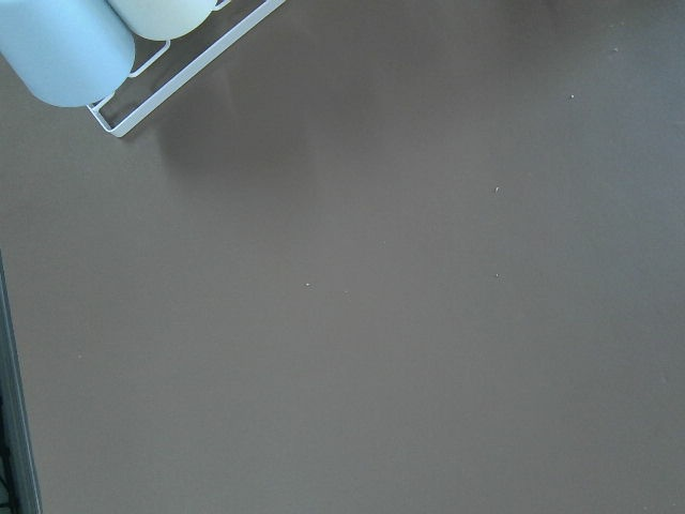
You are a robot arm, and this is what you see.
What distance is point x=308, y=55 from the camera at? Use meters.
The distance between the lens and point x=308, y=55 is 0.399 m.
At what distance from the camera does point x=562, y=199 appear? Use meters.
Along the camera's viewing axis, point x=562, y=199 is 0.370 m out.
Tell me the distance between the camera and point x=95, y=450. Use meters.
Point x=95, y=450 has a depth from the camera of 0.393 m.
Could you estimate how far point x=287, y=172 is from the camera? Use meters.
In camera coordinates, point x=287, y=172 has a depth of 0.394 m.
Tell me how far into the scene point x=232, y=318 sits, measured from the camera. Use meters.
In camera coordinates, point x=232, y=318 has a depth of 0.390 m.
Give me the range from the camera to point x=161, y=455. Use meters.
The distance from the camera to point x=161, y=455 is 0.387 m.
Estimate depth: point x=231, y=271. Use meters.
Point x=231, y=271 is at a depth of 0.392 m.
